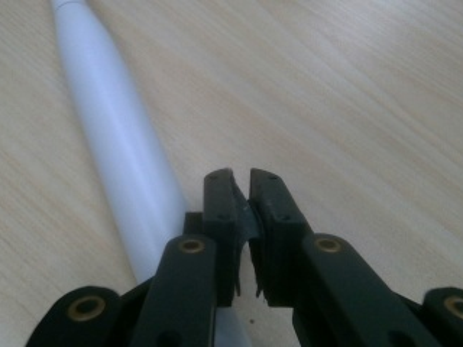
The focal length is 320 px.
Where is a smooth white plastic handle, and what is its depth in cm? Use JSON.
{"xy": [138, 177], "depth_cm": 11.5}
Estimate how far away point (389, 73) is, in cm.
15.9
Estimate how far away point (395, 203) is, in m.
0.136
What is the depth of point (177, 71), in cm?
14.9
